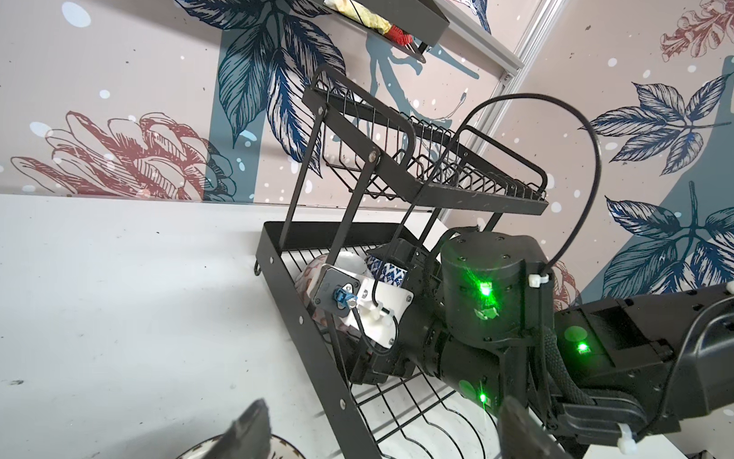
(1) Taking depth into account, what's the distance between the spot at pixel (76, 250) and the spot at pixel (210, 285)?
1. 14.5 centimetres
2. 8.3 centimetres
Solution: 1
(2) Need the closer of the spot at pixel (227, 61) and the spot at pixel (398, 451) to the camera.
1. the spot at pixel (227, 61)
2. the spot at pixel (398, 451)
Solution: 2
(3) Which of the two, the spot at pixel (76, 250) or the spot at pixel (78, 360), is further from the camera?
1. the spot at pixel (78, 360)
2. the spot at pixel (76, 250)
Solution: 2
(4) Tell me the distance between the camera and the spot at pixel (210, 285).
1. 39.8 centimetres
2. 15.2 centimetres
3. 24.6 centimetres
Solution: 1
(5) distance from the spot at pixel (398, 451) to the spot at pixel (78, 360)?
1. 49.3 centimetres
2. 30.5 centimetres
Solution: 2
